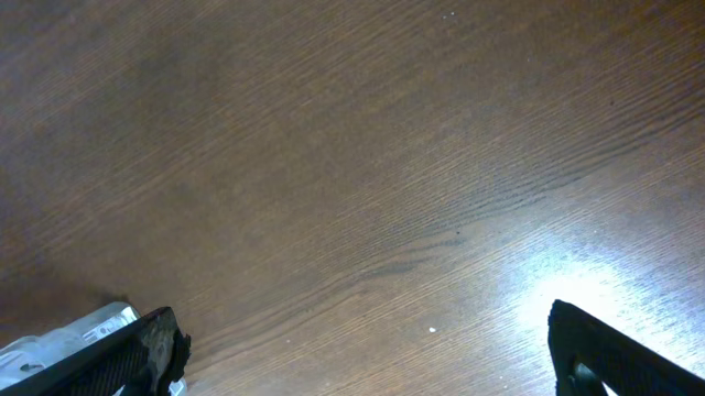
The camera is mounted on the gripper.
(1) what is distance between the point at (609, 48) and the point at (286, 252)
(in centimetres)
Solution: 31.4
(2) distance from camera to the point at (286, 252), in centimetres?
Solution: 31.8
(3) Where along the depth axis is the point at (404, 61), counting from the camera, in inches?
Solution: 11.5
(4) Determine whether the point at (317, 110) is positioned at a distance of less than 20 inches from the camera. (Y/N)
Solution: Y
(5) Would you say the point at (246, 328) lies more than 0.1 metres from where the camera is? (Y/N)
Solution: Y
